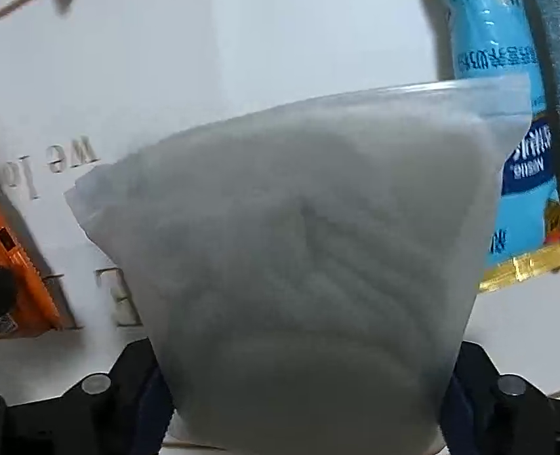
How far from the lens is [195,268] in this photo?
3.31 inches

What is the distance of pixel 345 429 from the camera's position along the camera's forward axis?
92 millimetres

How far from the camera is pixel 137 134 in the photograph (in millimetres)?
144

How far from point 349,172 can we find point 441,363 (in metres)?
0.047

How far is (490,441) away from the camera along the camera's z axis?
61mm

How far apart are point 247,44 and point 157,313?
0.095 m

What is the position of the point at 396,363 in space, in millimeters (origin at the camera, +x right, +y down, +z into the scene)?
(25, 30, 82)

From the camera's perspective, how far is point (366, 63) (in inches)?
5.02

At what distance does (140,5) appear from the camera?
13.0 cm

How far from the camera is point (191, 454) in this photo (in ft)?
0.606

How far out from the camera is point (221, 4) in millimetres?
128

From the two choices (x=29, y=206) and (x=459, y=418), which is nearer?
(x=459, y=418)

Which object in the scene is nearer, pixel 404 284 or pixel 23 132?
pixel 404 284

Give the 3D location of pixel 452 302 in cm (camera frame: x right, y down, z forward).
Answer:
(3.4, 1.5, 7.5)

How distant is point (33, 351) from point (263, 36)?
0.644ft

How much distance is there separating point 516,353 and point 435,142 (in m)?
0.131

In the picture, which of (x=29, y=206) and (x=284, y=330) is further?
(x=29, y=206)

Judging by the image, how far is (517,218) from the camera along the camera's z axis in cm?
10.7

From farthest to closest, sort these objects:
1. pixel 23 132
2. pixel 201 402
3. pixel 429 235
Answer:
pixel 23 132 → pixel 201 402 → pixel 429 235

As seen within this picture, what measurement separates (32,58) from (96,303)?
11.3 cm

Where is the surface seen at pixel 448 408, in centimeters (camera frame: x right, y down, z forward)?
(3.8, 4.2, 8.1)

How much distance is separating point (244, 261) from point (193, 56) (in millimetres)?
90

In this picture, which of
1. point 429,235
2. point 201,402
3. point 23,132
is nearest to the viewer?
point 429,235
